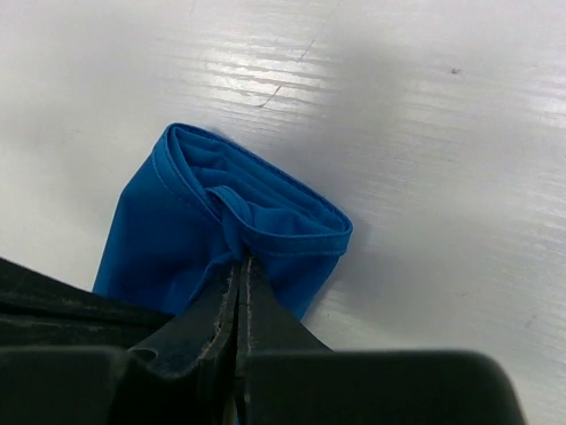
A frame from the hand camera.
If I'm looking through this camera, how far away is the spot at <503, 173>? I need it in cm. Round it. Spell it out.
Fourteen centimetres.

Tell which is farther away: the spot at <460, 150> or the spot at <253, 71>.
The spot at <253, 71>.

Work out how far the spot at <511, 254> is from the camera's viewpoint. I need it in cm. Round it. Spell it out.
Fifteen centimetres.

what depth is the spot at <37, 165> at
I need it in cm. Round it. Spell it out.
Twenty-three centimetres.

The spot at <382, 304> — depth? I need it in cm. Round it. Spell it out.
Seventeen centimetres.

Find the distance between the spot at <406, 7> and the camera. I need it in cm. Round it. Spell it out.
Fifteen centimetres.

